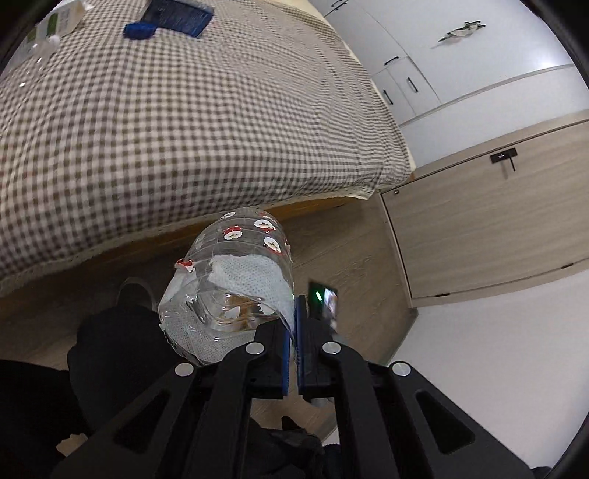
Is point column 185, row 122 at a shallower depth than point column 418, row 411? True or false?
false

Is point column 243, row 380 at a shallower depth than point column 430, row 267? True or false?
true

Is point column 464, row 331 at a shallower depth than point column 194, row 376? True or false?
false

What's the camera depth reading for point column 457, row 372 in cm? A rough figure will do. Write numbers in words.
seventy-six centimetres

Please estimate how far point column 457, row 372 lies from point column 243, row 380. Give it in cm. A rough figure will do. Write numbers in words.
one hundred twenty-one centimetres

